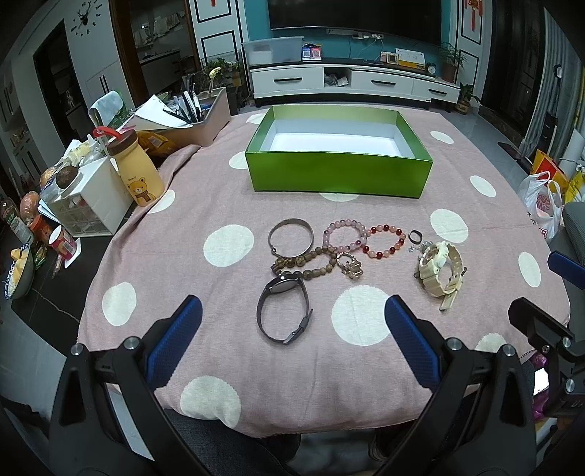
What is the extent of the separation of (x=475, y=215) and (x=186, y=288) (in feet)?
1.506

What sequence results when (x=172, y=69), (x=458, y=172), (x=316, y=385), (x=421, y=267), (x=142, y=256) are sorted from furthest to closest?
1. (x=172, y=69)
2. (x=458, y=172)
3. (x=142, y=256)
4. (x=421, y=267)
5. (x=316, y=385)

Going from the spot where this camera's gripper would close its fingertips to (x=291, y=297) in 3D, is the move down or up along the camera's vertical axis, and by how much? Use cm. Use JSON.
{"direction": "down", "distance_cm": 3.7}

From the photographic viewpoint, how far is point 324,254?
0.896 feet

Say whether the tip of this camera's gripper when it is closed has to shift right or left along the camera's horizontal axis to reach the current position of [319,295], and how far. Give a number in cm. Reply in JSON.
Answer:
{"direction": "right", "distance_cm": 3.0}

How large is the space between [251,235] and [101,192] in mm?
295

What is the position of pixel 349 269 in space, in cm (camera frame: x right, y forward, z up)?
(6.6, 25.2, -4.3)

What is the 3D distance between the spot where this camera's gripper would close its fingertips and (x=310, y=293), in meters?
0.119

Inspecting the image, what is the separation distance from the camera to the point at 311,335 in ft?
0.696

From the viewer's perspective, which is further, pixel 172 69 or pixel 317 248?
pixel 172 69

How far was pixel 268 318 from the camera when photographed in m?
0.227

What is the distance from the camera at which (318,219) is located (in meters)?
0.310

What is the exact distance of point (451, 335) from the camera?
18.8 cm

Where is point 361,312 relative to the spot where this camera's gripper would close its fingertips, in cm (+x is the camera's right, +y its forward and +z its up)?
(7.4, 9.2, -5.2)

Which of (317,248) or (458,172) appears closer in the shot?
(317,248)

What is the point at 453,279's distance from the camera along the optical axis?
0.222 m

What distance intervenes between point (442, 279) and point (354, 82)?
6.270 feet

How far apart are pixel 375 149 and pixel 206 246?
1.198ft

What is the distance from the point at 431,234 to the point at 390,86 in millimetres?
1937

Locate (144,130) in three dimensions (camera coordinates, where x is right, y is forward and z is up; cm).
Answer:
(-31.0, 36.2, 21.3)

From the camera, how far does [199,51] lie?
1458 mm

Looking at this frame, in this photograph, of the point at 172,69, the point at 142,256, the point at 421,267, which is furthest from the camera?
the point at 172,69

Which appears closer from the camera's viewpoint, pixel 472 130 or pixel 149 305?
pixel 149 305

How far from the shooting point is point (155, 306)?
23.7 cm

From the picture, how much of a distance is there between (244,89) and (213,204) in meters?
1.789

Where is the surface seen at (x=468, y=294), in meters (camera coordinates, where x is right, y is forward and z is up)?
(0.225, 0.213, -0.079)

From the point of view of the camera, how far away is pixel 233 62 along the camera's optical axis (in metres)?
1.529
